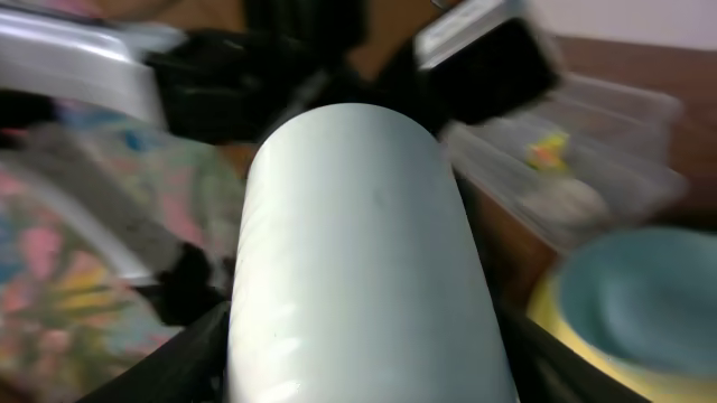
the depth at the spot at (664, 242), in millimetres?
about 276 mm
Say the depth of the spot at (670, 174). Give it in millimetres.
about 353 mm
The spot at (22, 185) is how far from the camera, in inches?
about 13.1 in
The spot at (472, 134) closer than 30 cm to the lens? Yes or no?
no
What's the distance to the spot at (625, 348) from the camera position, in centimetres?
about 26.1 cm
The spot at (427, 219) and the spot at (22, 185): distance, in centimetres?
about 40.7 cm
